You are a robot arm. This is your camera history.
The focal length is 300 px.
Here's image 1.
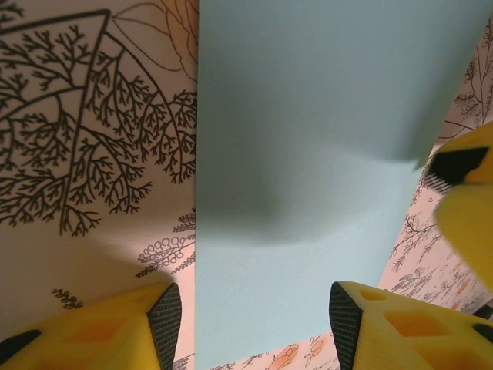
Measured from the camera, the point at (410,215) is 16.3 centimetres away.
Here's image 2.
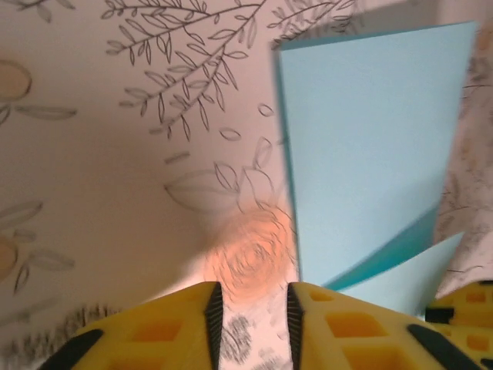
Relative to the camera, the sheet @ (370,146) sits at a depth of 13.7 centimetres.
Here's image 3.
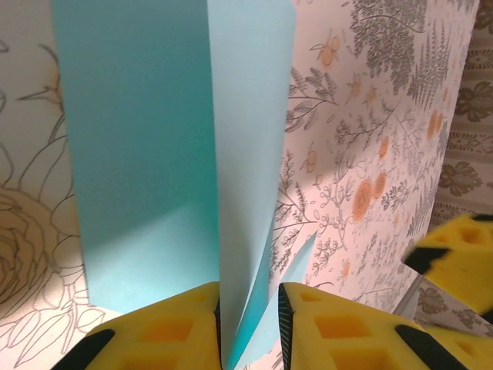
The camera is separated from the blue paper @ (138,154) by 9.8 centimetres.
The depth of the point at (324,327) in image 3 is 6.5 centimetres.
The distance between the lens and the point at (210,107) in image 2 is 9.2 centimetres.
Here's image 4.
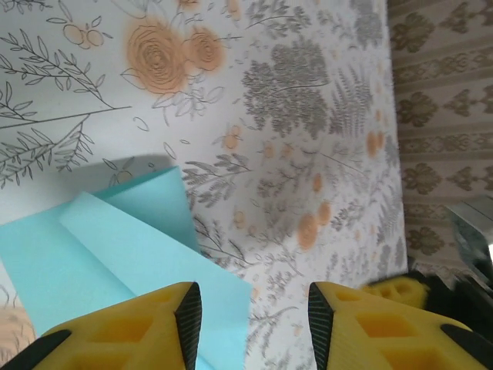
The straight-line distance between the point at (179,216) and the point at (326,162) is 21.3 centimetres.
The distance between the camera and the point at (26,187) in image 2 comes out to 7.2 centimetres.
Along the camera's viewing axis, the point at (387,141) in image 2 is 14.3 centimetres out.
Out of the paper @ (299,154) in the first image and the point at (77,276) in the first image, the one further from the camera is the paper @ (299,154) in the first image.
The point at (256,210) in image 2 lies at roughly 11.0 centimetres from the camera.
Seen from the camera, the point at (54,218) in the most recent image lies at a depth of 14.5 centimetres.
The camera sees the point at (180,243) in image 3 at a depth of 11.7 centimetres.
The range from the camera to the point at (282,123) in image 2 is 10.8 centimetres.
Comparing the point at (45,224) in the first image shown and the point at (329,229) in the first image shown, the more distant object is the point at (329,229) in the first image shown.
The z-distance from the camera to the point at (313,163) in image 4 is 33.0 centimetres.
